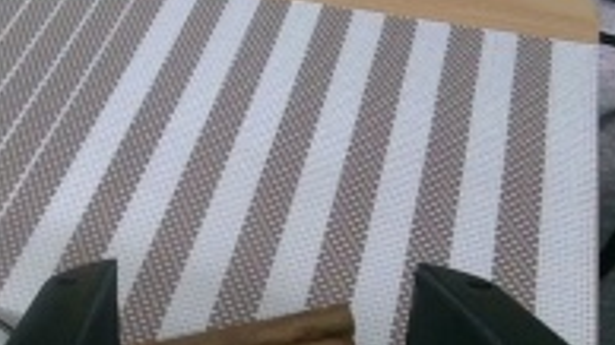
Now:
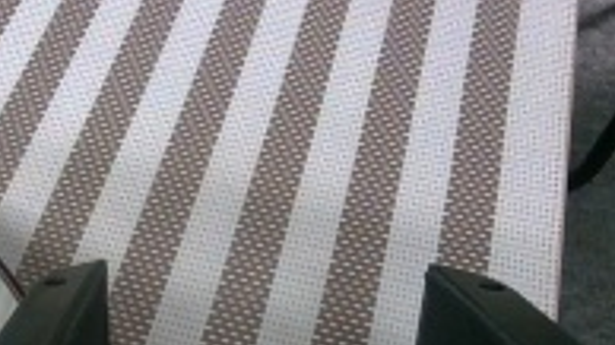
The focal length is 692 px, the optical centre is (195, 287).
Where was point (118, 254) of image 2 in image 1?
out of view
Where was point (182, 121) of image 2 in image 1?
[243, 244]
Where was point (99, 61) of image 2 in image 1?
[164, 184]
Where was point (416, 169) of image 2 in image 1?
hidden
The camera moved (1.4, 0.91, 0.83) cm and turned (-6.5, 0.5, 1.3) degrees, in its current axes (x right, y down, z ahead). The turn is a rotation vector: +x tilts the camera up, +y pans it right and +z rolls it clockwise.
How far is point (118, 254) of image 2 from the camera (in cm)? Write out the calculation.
Same point in image 1: out of view, so can't triangulate
Depth by eye ~ 15.8 cm
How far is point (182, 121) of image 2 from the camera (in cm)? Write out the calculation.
Same point in image 1: (243, 244)
Lens distortion: small
Corrected for the turn = (243, 244) rotated by (6.5, -0.5, -1.3) degrees = (236, 163)
Parallax in x = 236 - 182 = 54 px
Pixels from centre = 236 - 195 = 41 px
Depth = (focal length * move right - pixels from centre * move ahead) / parallax = (692 * 1.4 - 41 * 0.83) / 54 = (968.8 - 34.03) / 54 = 934.77 / 54 = 17.3 cm
